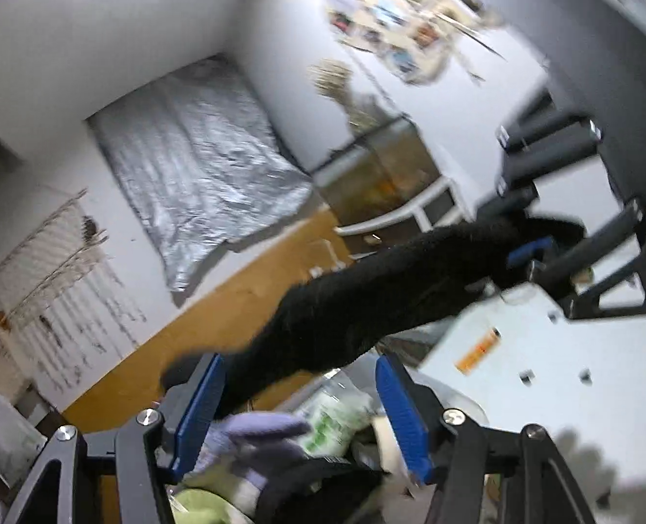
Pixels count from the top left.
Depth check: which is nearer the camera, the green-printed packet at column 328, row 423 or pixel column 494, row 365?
The green-printed packet at column 328, row 423
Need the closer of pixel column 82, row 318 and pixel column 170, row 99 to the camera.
Pixel column 82, row 318
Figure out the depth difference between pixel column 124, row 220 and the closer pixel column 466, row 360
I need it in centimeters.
34.1 centimetres
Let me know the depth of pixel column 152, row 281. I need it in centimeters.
88.8 centimetres
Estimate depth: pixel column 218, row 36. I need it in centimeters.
91.8 centimetres
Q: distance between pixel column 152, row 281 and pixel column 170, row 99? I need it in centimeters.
72.3 centimetres
